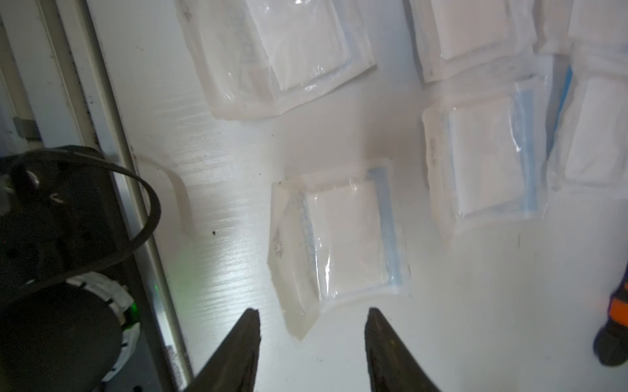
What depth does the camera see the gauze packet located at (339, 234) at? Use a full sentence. In camera coordinates, the gauze packet located at (339, 234) has a depth of 164 mm.
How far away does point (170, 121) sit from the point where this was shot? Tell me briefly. The image puts point (170, 121) at a depth of 141 mm.
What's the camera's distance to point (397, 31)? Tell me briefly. The camera is separated from point (397, 31) by 152 mm.
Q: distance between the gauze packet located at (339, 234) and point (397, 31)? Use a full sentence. As the crow flies, the gauze packet located at (339, 234) to point (397, 31) is 141 mm.
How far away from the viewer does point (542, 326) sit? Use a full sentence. Relative to the camera, point (542, 326) sits at a depth of 197 mm.
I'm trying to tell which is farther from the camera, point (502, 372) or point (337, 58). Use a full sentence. Of point (502, 372) and point (337, 58), the one farther from the camera is point (502, 372).
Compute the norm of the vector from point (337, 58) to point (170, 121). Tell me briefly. The distance separating point (337, 58) and point (170, 121) is roughly 117 mm.
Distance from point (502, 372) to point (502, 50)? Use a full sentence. A string stretched from point (502, 50) to point (502, 372) would measure 256 mm.
